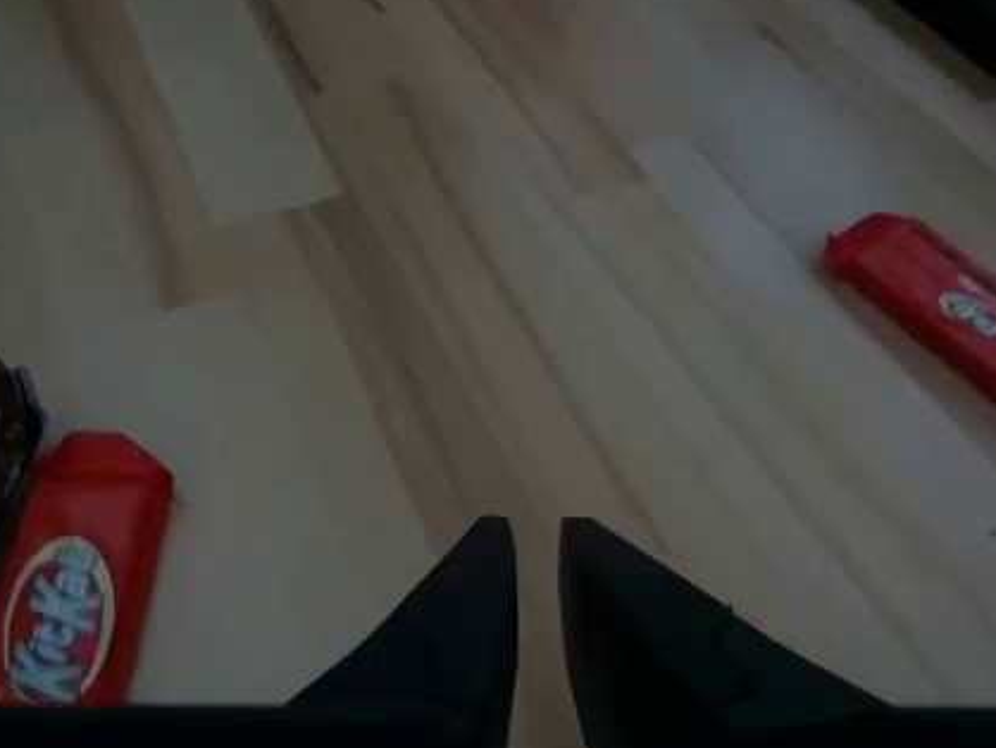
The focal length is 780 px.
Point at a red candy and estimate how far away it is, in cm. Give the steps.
Location: (58, 649)
Opposite edges: (9, 559), (147, 605)
Size in the image = √((147 - 9)² + (605 - 559)²) = 145 px
Actual size ≈ 3.1 cm
Distance = focal length · actual size / size in the image = 780 · 3.1 / 145 = 16.7 cm
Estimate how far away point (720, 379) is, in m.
0.215
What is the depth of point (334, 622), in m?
0.175
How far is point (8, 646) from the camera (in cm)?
16.0
